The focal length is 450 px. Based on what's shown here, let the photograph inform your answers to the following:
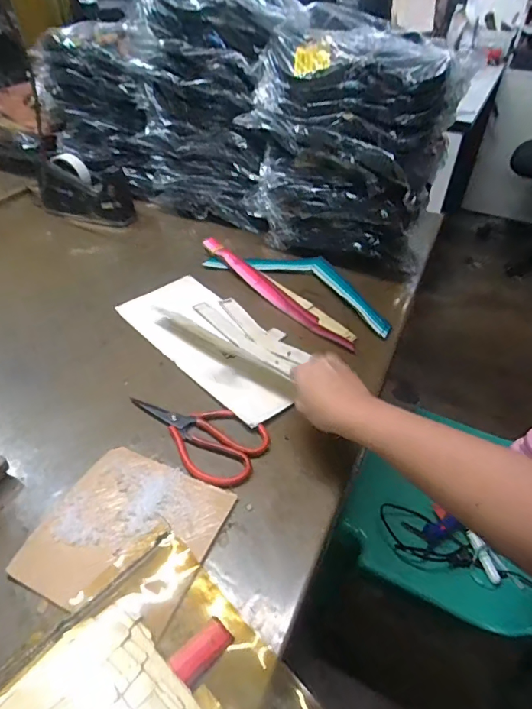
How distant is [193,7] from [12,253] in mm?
529

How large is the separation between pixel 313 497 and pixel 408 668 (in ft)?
2.359

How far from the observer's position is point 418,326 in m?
1.624

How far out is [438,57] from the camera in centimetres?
63.7

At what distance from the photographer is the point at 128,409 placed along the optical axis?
55.5 centimetres

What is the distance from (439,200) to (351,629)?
1411mm

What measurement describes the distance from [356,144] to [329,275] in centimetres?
21.1

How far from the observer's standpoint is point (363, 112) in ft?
2.144

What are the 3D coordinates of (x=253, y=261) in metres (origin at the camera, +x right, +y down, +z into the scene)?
(-0.024, -0.175, 0.841)

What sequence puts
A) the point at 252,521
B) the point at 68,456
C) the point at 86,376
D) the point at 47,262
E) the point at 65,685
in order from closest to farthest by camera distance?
the point at 65,685 < the point at 252,521 < the point at 68,456 < the point at 86,376 < the point at 47,262

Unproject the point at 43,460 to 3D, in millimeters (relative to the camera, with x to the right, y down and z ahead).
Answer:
(-251, 119, 501)

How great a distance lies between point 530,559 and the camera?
1.095ft

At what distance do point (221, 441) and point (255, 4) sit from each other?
701 mm

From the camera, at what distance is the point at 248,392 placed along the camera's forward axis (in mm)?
576

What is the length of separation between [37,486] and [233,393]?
24.3cm

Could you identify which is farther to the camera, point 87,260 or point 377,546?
point 87,260

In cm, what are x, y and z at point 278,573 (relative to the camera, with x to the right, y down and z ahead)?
(1.2, 20.4, 41.4)

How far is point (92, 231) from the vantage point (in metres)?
0.923

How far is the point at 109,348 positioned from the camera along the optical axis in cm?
64.2

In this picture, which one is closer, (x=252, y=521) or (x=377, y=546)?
(x=252, y=521)

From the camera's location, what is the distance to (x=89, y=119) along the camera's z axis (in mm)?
955

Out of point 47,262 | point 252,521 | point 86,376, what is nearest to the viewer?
point 252,521

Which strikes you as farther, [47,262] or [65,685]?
[47,262]
